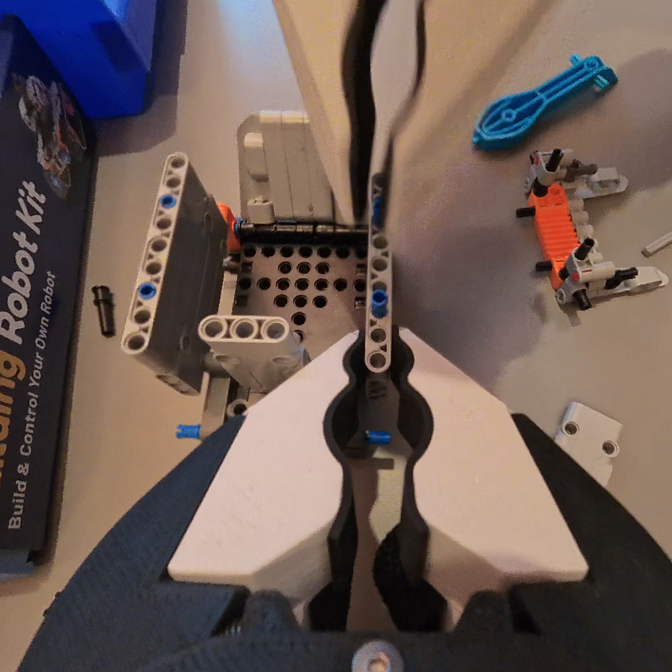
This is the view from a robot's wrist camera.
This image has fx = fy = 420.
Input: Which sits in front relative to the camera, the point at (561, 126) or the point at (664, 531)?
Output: The point at (664, 531), by the look of it.
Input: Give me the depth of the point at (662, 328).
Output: Maybe 7.0 inches.
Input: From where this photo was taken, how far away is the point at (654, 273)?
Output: The point at (654, 273) sits about 7.2 inches away.
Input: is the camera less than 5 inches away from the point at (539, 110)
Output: No
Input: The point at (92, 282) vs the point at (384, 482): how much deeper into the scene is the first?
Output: Just about 2.3 inches.
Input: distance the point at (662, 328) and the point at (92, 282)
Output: That's roughly 10.7 inches.
